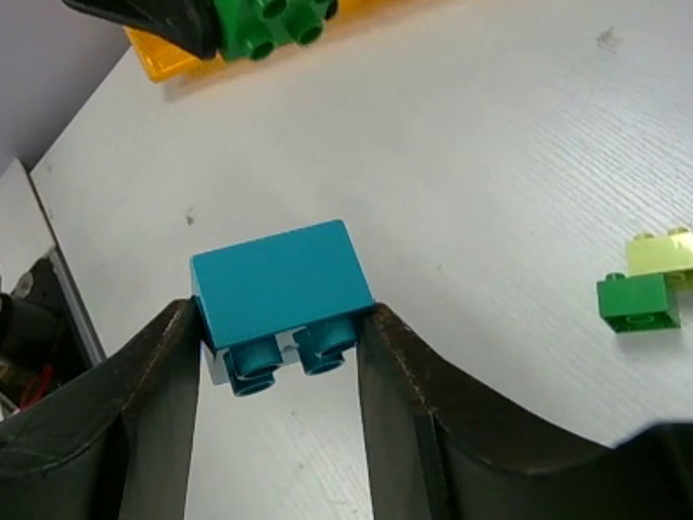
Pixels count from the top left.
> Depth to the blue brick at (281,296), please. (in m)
about 0.132 metres
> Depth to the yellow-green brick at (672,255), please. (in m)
about 0.333 metres
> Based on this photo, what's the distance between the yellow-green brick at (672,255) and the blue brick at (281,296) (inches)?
about 10.9 inches
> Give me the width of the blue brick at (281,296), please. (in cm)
about 3.1 centimetres
